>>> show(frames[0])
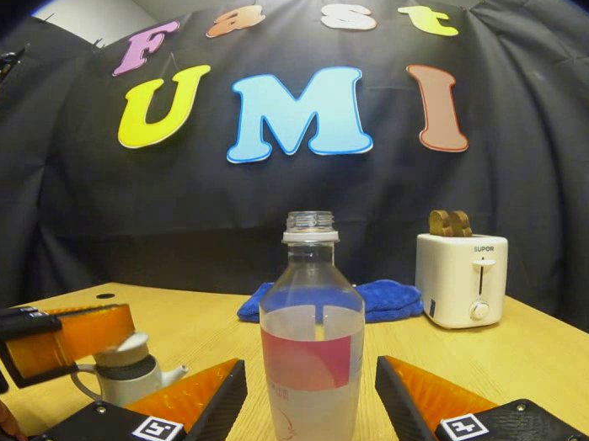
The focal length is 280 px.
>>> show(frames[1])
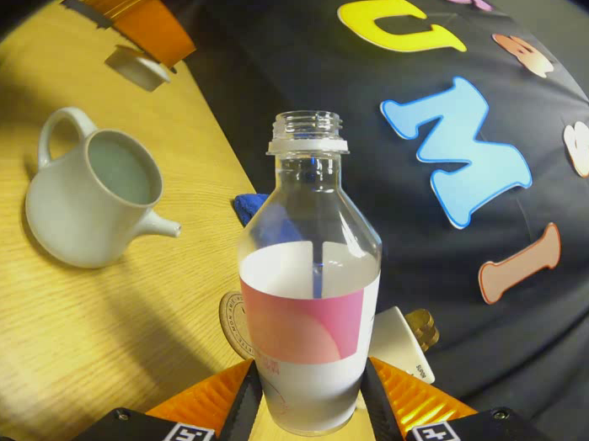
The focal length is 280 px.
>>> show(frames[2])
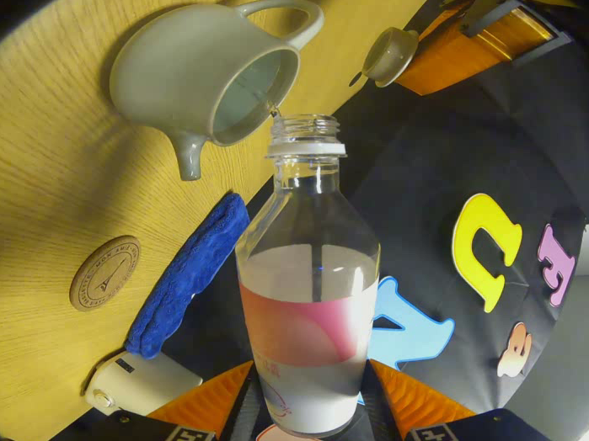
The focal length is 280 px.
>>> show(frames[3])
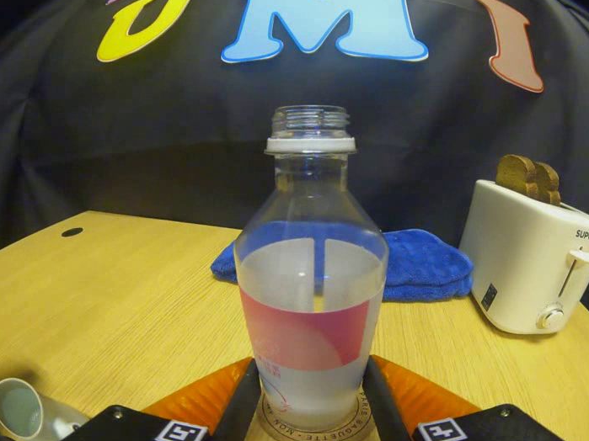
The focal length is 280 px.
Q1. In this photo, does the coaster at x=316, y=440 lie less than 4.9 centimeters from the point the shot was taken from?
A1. no

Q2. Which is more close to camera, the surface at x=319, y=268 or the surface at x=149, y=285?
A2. the surface at x=319, y=268

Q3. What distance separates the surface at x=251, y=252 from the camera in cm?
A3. ~9.0 centimeters

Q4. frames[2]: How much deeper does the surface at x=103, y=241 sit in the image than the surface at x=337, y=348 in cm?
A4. ~9.4 centimeters

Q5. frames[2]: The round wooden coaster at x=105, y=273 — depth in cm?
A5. ~20.1 centimeters

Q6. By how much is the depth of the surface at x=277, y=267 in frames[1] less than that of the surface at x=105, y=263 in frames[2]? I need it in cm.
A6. 10.2 centimeters

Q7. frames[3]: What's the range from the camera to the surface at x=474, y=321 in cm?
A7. ~22.8 centimeters

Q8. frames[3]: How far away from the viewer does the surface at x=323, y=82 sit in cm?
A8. ~40.1 centimeters

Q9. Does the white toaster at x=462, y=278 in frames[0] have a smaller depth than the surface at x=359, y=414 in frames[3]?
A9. no

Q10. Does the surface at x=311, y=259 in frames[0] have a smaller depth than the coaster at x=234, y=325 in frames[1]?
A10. yes

